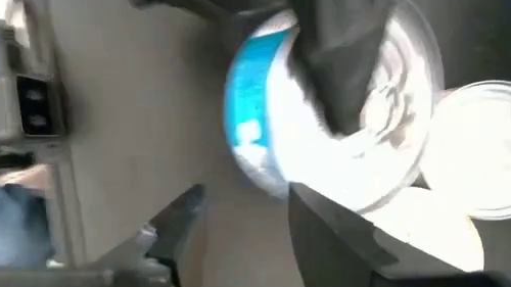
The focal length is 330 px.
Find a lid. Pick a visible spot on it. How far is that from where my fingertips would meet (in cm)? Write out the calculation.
Where the fingertips would meet: at (247, 198), depth ≈ 10.9 cm
Lid: at (481, 164), depth ≈ 20.3 cm
Ahead = object depth - fingertip depth = 20.3 - 10.9 = 9.4 cm
Right of the fingertips ≈ 15.4 cm
Down from the fingertips ≈ -0.5 cm
Total distance = √(ahead² + right² + down²) = √(9.4² + 15.4² + (-0.5)²) = 18.0 cm
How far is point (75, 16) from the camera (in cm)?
26.2
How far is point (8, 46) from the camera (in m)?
0.232
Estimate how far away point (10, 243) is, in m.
0.468
